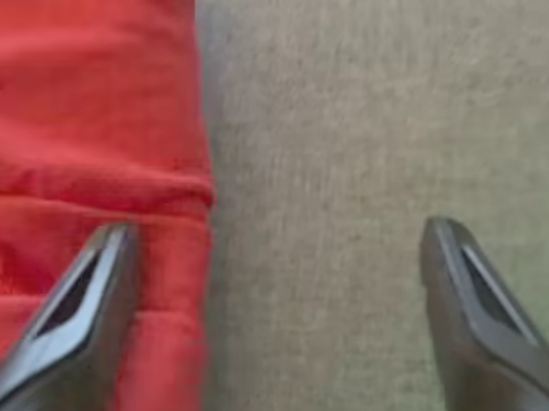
The camera is separated from the spot at (133, 184) by 4.3 in.
When the spot at (113, 182) and the spot at (508, 398) are compared by distance to the camera, the closer is the spot at (508, 398).
Of the spot at (491, 81) and the spot at (111, 257), the more remote from the camera is the spot at (491, 81).
From the lens, the spot at (336, 233) is about 5.6 in away.
The distance between the lens and the spot at (12, 17) is 4.8 in.
